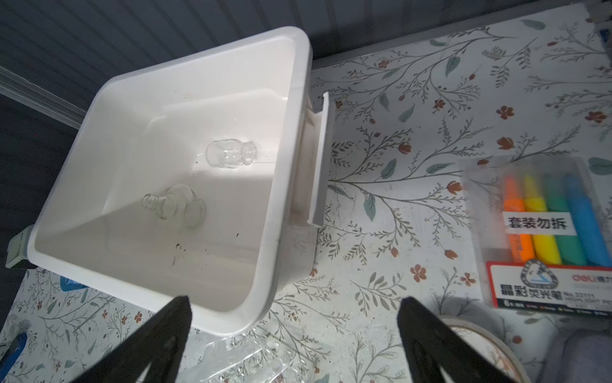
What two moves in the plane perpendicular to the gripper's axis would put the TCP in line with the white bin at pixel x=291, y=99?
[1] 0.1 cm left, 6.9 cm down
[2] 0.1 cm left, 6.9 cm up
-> [2]
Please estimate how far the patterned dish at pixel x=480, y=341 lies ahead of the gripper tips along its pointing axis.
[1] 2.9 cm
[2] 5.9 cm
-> [2]
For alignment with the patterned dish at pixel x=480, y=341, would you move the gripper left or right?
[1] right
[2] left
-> [1]
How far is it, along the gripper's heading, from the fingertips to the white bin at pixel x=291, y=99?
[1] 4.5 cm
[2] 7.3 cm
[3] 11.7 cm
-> [3]
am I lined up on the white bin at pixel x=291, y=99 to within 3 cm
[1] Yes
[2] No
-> [2]
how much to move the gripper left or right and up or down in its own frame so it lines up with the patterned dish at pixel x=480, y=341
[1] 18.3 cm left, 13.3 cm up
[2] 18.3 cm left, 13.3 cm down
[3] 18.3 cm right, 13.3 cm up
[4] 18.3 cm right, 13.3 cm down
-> [4]
